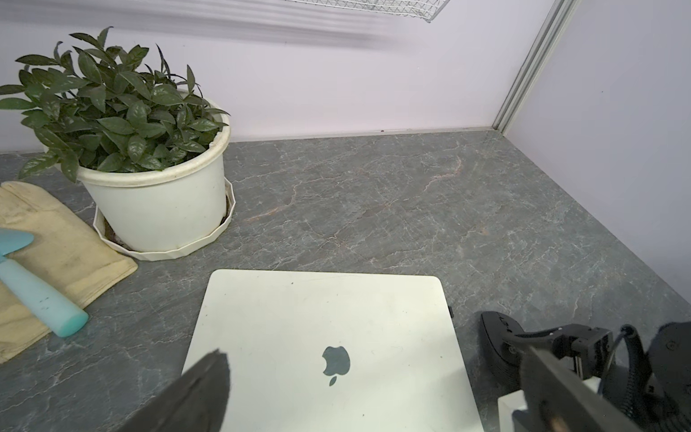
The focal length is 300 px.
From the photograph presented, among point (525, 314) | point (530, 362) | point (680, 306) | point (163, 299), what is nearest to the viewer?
point (530, 362)

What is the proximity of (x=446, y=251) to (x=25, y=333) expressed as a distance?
505mm

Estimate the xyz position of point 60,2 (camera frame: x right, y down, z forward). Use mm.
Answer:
(-378, -267, 422)

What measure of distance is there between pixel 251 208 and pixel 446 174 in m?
0.399

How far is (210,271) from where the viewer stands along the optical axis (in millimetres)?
405

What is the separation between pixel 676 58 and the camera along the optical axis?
1.655ft

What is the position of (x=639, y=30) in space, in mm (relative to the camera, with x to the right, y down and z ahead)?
(594, -350, 545)

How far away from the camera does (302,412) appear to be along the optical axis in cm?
31.2

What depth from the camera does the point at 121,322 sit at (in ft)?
1.151

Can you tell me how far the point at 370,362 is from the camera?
349 mm

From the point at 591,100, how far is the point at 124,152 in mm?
861

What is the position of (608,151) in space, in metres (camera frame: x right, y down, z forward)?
(0.581, -0.133, 0.616)

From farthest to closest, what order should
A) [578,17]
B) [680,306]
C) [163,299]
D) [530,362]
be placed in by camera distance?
[578,17]
[680,306]
[163,299]
[530,362]

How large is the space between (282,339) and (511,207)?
49.7 cm

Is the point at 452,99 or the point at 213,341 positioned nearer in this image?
the point at 213,341

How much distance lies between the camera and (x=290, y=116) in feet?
2.056

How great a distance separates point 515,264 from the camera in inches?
19.41

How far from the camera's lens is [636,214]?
1.901ft

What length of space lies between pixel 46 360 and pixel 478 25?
84.5 cm

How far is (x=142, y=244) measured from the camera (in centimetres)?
38.5

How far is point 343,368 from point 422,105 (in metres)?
0.593

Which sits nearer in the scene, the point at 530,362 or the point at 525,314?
the point at 530,362

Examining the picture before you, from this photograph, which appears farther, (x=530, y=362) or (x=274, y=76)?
(x=274, y=76)
